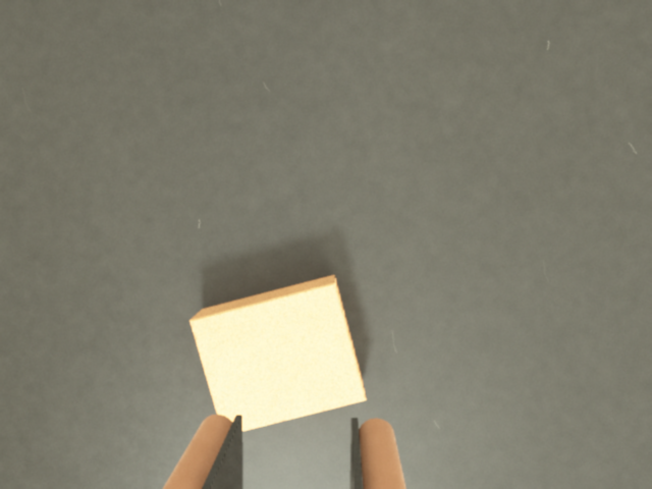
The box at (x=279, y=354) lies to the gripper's left.
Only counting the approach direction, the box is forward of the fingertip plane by 12.5 centimeters.
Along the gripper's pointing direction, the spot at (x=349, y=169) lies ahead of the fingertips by 15.4 centimeters.
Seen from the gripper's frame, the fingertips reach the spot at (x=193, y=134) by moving 6.8 centimeters to the left, 9.4 centimeters up and 15.2 centimeters forward.
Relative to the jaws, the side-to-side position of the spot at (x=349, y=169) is 1.5 centimeters to the right.
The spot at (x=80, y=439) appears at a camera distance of 28.2 centimeters.
